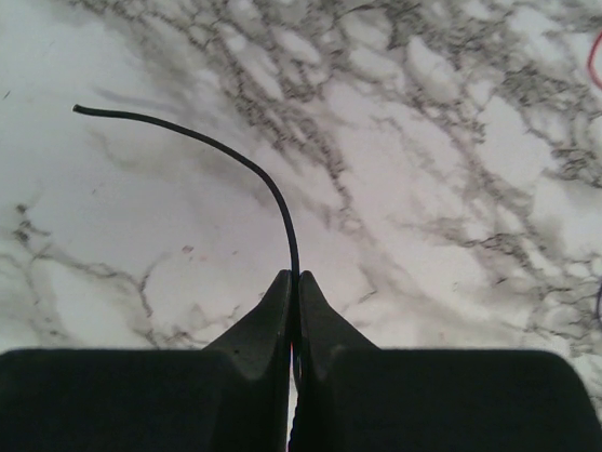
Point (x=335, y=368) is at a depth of 0.035 m.
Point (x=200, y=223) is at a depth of 0.181 m.
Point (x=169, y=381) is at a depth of 0.032 m.
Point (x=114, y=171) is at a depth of 0.168 m.
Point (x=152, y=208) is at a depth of 0.174 m.
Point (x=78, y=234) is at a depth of 0.164 m.
